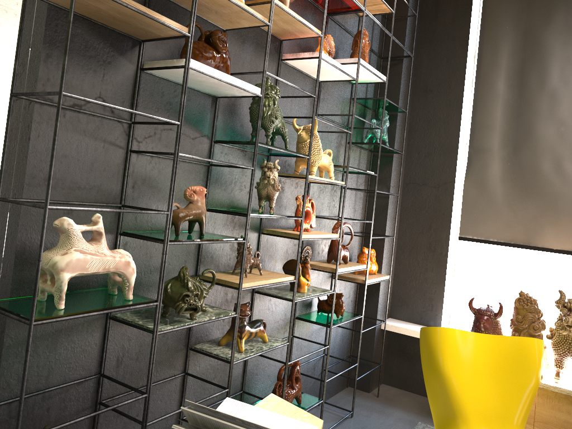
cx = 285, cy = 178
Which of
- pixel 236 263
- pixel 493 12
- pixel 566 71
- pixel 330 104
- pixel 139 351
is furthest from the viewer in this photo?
pixel 493 12

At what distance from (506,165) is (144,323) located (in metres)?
3.08

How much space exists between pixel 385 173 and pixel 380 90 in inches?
27.6

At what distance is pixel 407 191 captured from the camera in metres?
4.25

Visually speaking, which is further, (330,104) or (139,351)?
(330,104)

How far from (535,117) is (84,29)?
3.28 m

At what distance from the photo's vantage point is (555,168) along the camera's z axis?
366 cm

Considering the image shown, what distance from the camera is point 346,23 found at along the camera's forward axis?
3.55 meters

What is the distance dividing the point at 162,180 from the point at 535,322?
2462 mm

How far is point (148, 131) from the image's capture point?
208 centimetres

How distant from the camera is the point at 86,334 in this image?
1895 millimetres

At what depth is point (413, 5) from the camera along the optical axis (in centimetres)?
417

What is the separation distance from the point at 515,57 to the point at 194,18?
9.82 feet

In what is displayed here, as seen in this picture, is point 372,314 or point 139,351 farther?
point 372,314

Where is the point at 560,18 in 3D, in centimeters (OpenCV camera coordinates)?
(207, -121, 373)

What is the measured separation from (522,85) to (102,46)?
322cm

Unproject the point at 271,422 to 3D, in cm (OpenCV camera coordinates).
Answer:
(-5, 93, 189)

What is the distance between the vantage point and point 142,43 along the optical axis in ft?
6.58

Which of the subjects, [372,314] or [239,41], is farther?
[372,314]

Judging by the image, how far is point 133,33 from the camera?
6.31 feet

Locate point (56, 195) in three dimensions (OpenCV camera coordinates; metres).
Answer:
(-0.81, 0.06, 1.75)

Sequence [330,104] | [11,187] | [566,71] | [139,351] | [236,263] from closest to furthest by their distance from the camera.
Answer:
[11,187], [139,351], [236,263], [330,104], [566,71]

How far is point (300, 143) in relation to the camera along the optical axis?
285cm
